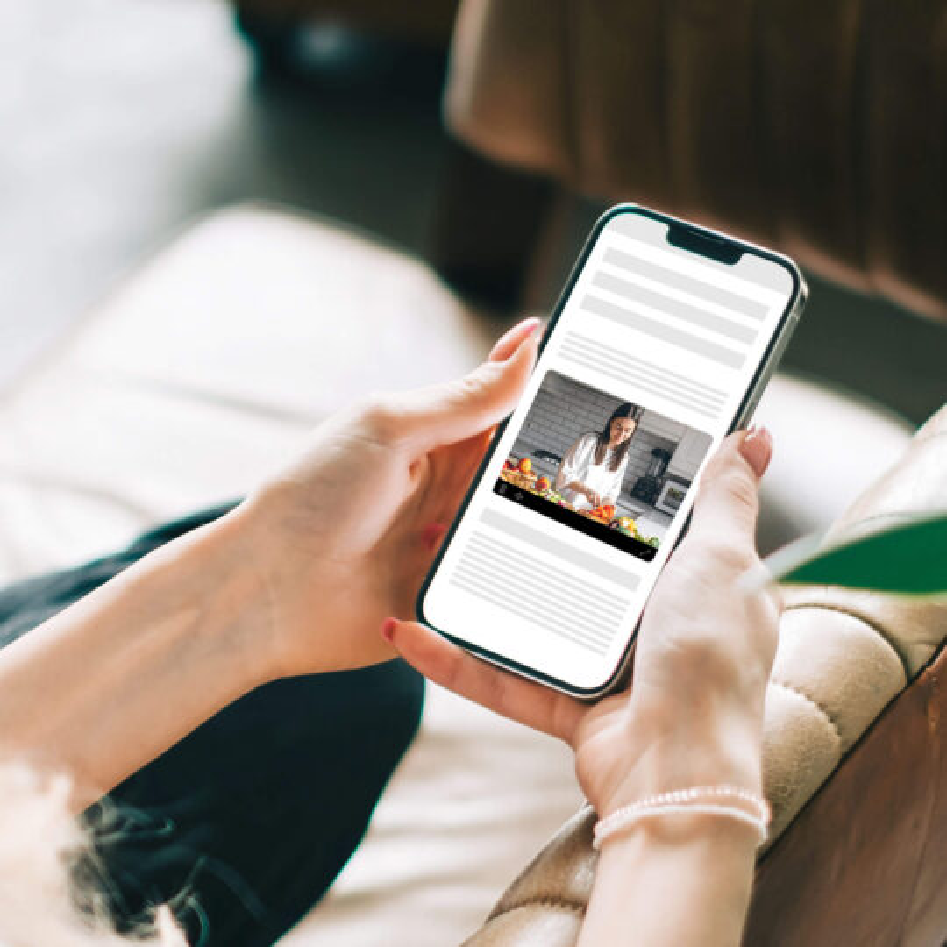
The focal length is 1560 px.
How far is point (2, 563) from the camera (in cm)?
62.5
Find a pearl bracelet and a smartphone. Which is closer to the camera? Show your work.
Pearl bracelet: pixel (688, 807), depth ≈ 43.3 cm
Smartphone: pixel (611, 448), depth ≈ 49.7 cm
Depths: 43.3 < 49.7
Closer: pearl bracelet
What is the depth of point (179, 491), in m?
0.65
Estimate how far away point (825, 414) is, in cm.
67.3
